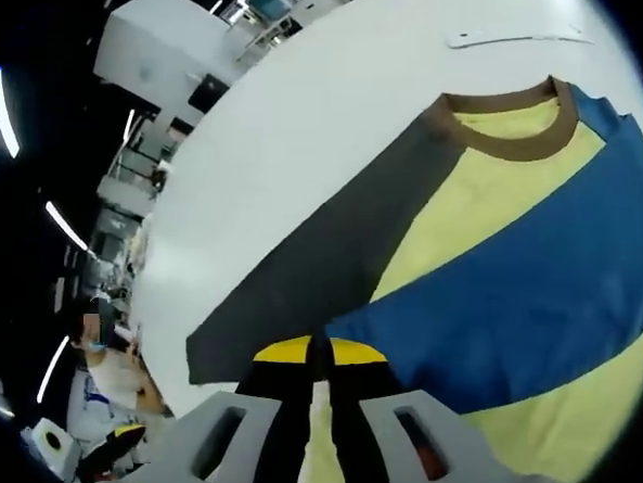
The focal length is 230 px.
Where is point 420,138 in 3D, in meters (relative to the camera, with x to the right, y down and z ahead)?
(0.079, -0.082, 0.159)

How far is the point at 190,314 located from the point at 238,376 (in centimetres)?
18.0

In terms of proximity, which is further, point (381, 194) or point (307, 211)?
point (307, 211)

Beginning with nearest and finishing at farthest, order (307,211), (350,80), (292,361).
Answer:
(292,361) → (307,211) → (350,80)

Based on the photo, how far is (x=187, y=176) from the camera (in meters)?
0.665

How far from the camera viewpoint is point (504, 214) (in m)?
0.107

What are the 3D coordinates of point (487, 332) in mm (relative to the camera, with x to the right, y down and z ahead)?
(91, 50, 95)

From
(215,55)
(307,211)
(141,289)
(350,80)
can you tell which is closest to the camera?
(307,211)

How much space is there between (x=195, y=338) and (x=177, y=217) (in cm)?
42.2

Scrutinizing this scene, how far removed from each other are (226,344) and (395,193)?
0.249 m

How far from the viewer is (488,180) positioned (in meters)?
0.118

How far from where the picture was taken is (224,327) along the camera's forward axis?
255 millimetres

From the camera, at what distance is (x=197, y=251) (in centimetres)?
38.1

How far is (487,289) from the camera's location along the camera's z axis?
4.04 inches

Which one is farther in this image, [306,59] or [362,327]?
[306,59]

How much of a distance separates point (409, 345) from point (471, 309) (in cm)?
4.1

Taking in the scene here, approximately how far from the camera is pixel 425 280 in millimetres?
127

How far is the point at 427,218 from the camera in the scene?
0.140m

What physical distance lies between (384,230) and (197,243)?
1.192 ft

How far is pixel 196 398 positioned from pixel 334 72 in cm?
56.4

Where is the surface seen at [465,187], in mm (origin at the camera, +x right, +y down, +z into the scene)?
(96, -36, 128)

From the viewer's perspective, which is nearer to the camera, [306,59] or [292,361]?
[292,361]

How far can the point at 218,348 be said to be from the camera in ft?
0.825
